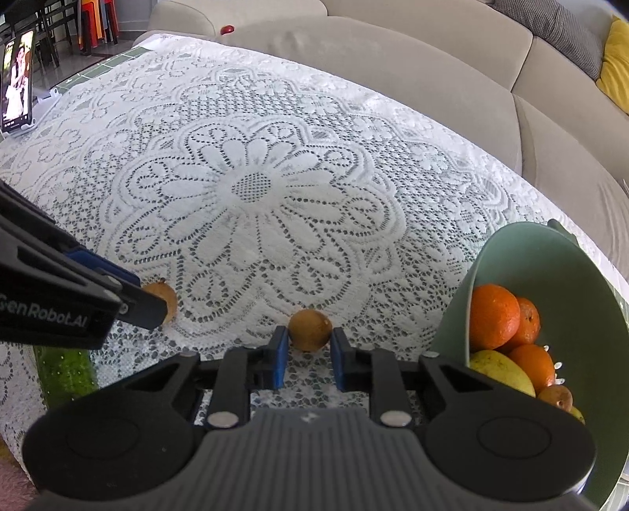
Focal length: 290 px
Prompt: Give the depth of point (180, 262) relative to the camera. Measure in m. Round it.
Response: Estimated at 0.19 m.

Prompt: Camera-to-point (257, 132) range (m)? Round it.
Response: Looks like 0.28 m.

Prompt: Depth estimate for point (435, 373), please. Measure in m. Round it.
Response: Roughly 0.07 m from the viewpoint.

Prompt: Estimate the distance that separates point (253, 262) and point (257, 132). Measure in m. Round it.
Response: My estimate is 0.16 m.

Prompt: How much more remote from the camera is point (409, 106) than point (248, 281) (m)? Round it.
Response: 0.21 m.

